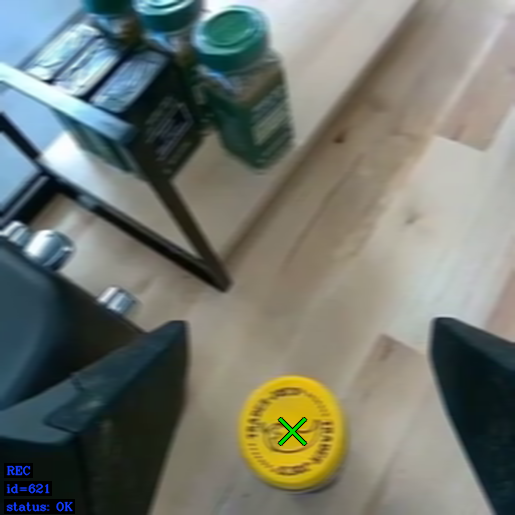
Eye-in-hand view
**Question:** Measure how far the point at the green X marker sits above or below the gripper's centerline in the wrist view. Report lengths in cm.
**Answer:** down 8.8 cm

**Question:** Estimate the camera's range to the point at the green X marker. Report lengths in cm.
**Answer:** about 20.9 cm

